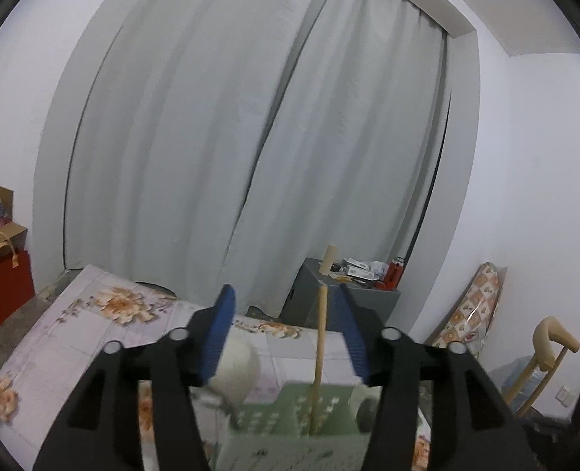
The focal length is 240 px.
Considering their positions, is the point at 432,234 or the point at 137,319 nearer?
the point at 137,319

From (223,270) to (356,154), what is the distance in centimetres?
93.1

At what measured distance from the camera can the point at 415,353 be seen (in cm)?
6.7

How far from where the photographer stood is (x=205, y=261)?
111.4 cm

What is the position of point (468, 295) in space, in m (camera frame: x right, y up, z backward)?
(1.189, -0.400, -1.198)

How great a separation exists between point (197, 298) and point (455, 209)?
1.531 m

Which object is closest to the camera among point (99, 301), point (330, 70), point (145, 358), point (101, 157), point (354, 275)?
point (145, 358)

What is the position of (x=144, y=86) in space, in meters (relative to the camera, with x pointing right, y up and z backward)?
(-0.692, 0.710, -0.793)

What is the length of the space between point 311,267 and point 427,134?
1204mm

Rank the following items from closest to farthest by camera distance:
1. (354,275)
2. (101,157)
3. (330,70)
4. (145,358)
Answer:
(145,358) → (101,157) → (330,70) → (354,275)

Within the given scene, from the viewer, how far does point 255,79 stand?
915 millimetres

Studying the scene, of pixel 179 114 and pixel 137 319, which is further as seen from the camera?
pixel 179 114

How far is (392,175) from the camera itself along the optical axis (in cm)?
132.6

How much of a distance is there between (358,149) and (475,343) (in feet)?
4.555

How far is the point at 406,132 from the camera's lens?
1248 mm

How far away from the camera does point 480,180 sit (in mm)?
1044

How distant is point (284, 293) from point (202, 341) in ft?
4.175

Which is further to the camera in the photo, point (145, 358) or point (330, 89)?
point (330, 89)

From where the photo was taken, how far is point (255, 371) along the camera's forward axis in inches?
7.44

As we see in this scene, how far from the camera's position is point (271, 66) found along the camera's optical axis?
902 mm

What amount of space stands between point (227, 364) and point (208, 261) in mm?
999

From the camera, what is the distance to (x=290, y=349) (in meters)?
0.437

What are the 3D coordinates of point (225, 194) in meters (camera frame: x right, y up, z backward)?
(-0.297, 0.187, -1.042)
